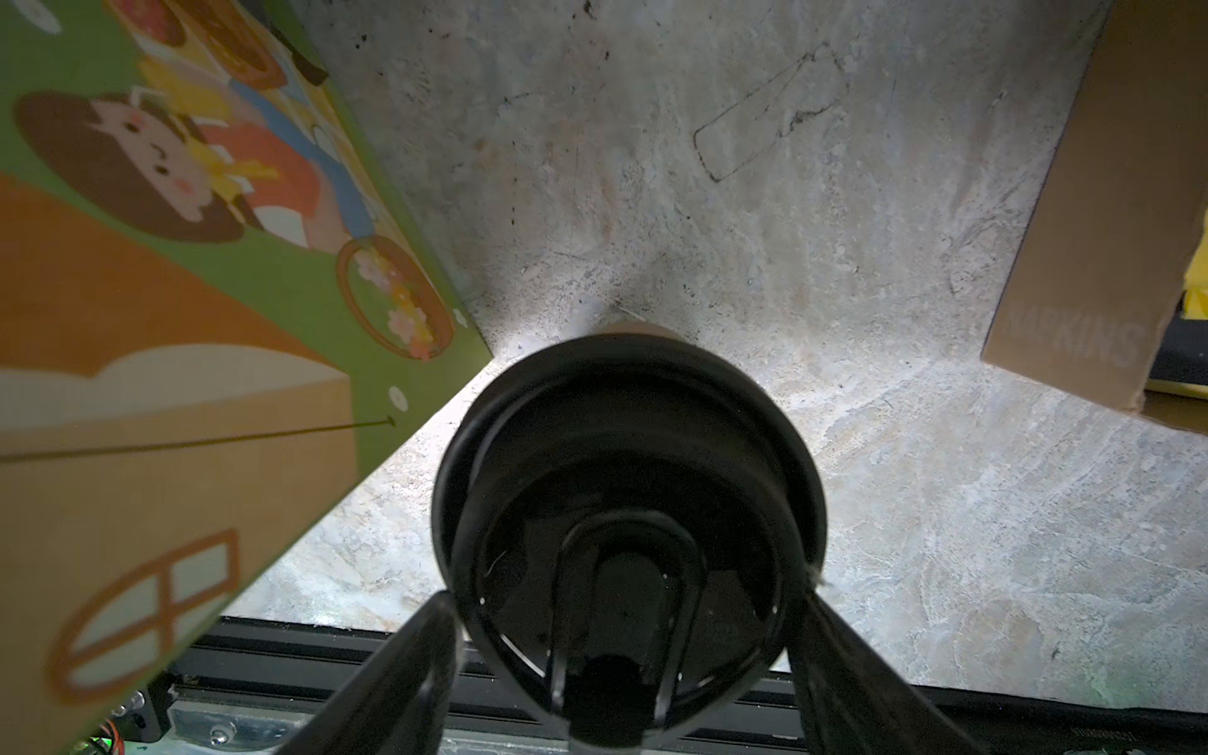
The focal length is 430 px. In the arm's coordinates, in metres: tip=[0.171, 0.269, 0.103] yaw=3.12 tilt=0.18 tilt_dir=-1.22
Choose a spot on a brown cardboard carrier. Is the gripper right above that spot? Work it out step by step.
Brown cardboard carrier: at (1092, 292)
Going straight down, the gripper lands at: (616, 614)
Gap right in the picture: about 0.145 m
Gap up in the picture: about 0.060 m
Picture right, in the arm's axes = (cos(yaw), sin(yaw)) = (cos(3.12), sin(3.12)) = (-1.000, 0.022)
Picture up, in the arm's axes = (-sin(yaw), cos(yaw)) = (-0.022, -1.000)
Move = gap right * picture right + gap up * picture up = 0.145 * (-1.000, 0.022) + 0.060 * (-0.022, -1.000) = (-0.146, -0.057) m
Goal = tip + move = (0.171, 0.269) + (-0.146, -0.057) = (0.025, 0.212) m
Distance to move = sqrt((-0.146)^2 + (-0.057)^2) = 0.157 m
Lined up (within 0.02 m)? 0.157 >= 0.02, so no
